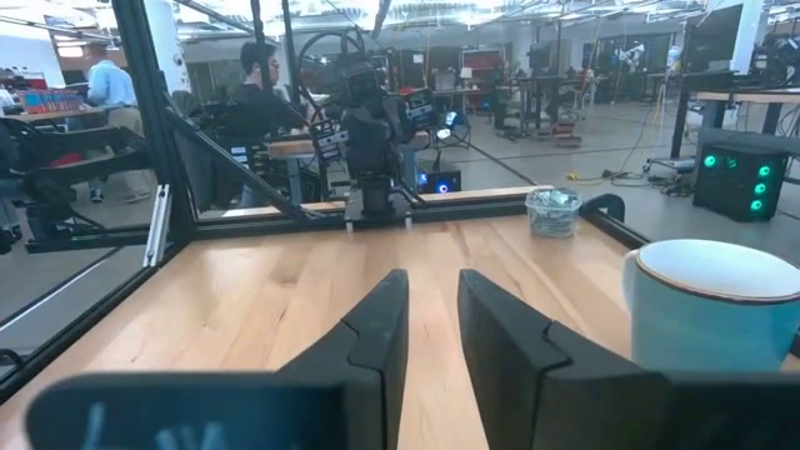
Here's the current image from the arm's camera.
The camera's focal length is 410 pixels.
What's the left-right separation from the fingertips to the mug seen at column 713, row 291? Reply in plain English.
About 18 cm right, I think.
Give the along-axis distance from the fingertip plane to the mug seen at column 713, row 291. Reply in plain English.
About 12 cm.
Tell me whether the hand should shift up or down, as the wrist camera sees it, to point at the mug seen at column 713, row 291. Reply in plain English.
Down from the camera's view.
